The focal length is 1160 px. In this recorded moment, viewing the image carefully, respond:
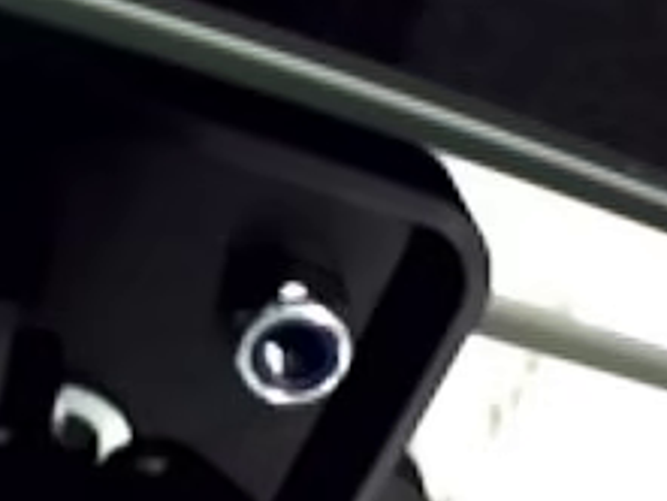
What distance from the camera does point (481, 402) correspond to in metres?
0.206

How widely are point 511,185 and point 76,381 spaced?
0.253 feet

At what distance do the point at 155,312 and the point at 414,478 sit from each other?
0.058 meters

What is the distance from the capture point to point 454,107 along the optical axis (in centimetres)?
19.9

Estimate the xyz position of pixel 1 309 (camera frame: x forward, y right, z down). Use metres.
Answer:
(0.170, -0.050, 0.009)

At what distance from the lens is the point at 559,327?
0.200 m

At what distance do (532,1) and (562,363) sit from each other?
3.319 ft

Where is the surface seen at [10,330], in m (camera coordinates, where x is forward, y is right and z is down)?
(0.163, -0.047, 0.012)

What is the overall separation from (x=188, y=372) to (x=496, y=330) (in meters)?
0.054

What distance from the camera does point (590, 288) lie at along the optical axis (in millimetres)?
197

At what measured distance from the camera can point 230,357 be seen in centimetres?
18.7

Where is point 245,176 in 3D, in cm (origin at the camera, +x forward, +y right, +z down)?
(17.3, -1.3, -1.1)

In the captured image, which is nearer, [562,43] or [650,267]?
[650,267]

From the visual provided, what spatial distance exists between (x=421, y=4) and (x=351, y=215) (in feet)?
3.303

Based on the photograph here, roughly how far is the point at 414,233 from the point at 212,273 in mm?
32

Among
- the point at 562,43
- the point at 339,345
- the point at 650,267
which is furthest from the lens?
the point at 562,43

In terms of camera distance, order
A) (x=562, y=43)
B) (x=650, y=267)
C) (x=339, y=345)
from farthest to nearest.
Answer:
(x=562, y=43), (x=650, y=267), (x=339, y=345)

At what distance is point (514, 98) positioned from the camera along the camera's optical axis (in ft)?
3.985

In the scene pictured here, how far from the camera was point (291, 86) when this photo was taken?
185mm

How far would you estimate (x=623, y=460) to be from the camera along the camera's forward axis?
0.218 metres

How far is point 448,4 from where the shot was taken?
115.5 centimetres
